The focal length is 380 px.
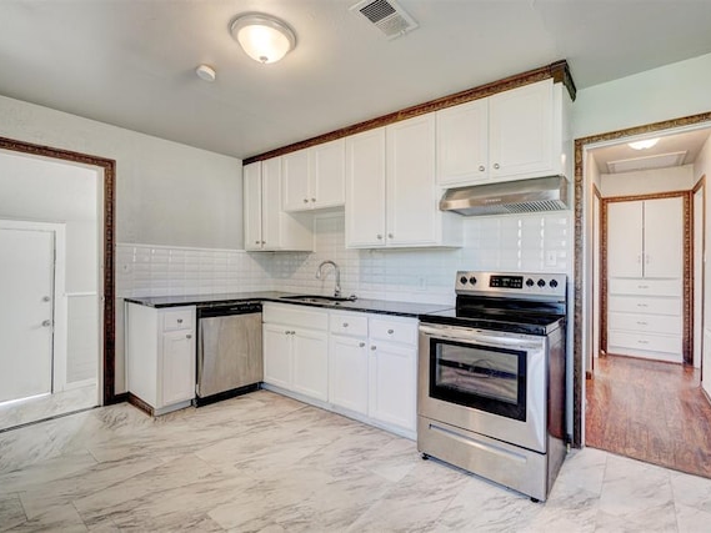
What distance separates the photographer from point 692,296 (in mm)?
4591

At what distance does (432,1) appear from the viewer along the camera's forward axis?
67.9 inches

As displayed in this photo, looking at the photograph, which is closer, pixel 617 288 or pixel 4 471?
pixel 4 471

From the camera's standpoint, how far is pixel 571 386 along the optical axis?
2.47m

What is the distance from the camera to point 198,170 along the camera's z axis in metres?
3.99

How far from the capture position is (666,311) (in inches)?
188

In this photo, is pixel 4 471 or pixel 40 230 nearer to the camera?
pixel 4 471

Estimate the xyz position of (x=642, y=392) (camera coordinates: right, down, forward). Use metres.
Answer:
(2.78, 1.22, 3.63)

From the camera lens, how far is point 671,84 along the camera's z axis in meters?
2.20

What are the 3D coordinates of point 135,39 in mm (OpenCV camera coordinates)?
(-1159, -1200, 2060)

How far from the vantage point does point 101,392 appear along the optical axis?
331 centimetres

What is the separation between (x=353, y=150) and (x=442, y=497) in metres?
2.59

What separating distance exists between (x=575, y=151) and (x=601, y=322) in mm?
3651

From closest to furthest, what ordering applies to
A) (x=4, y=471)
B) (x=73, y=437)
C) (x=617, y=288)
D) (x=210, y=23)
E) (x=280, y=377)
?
(x=210, y=23)
(x=4, y=471)
(x=73, y=437)
(x=280, y=377)
(x=617, y=288)

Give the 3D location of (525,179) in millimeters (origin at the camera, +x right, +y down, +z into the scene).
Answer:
(1065, -547, 2371)

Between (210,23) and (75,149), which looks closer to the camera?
(210,23)

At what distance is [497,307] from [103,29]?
2.79 m

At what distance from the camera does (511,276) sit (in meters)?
2.60

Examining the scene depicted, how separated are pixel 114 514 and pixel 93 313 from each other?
3065mm

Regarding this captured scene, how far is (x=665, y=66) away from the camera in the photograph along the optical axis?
220 centimetres

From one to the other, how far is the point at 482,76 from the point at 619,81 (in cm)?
86

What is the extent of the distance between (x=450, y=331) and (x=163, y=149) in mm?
3178

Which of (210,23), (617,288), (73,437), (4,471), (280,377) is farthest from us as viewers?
(617,288)
